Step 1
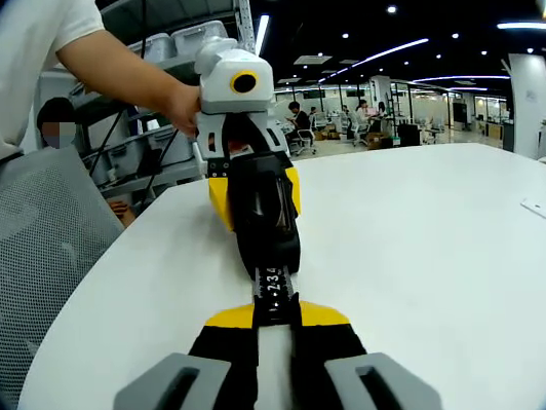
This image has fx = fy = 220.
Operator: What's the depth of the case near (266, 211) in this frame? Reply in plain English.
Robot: Depth: 147 millimetres.
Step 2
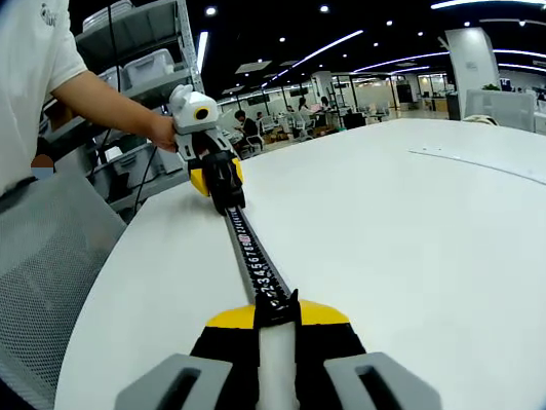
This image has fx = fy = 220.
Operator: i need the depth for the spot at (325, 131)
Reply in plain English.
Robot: It's roughly 4333 millimetres from the lens.
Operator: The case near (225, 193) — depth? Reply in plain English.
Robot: Depth: 295 millimetres.
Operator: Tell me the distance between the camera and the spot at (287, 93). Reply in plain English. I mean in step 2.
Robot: Roughly 5148 millimetres from the viewpoint.
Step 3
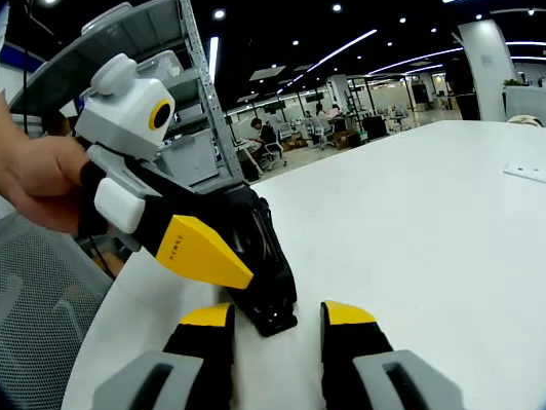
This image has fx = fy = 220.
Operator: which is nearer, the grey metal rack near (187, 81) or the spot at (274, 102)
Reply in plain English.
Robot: The grey metal rack near (187, 81) is closer.
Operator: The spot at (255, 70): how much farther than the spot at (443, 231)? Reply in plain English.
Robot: It's 4239 millimetres deeper.
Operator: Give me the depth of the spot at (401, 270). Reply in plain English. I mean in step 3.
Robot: Depth: 134 millimetres.
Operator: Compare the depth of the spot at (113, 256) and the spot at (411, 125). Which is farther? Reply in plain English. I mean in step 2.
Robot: It would be the spot at (411, 125).
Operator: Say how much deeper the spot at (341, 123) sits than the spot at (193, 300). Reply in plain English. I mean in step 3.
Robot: 4096 millimetres behind.
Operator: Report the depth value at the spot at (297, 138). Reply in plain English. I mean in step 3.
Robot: The depth is 5091 millimetres.
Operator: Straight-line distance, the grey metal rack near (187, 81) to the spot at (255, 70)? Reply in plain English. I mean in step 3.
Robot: They're about 4420 millimetres apart.
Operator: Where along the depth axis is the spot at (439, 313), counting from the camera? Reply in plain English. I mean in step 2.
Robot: 84 millimetres, roughly.
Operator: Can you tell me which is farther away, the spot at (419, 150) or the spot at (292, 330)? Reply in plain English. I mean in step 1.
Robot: That would be the spot at (419, 150).
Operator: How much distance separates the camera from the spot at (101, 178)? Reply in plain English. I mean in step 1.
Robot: I'd estimate 1154 millimetres.
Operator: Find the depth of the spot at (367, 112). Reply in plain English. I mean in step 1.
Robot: 4131 millimetres.
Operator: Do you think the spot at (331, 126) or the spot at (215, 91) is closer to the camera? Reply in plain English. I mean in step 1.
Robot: The spot at (215, 91) is nearer the lens.
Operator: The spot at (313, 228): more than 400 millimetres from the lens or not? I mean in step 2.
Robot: no
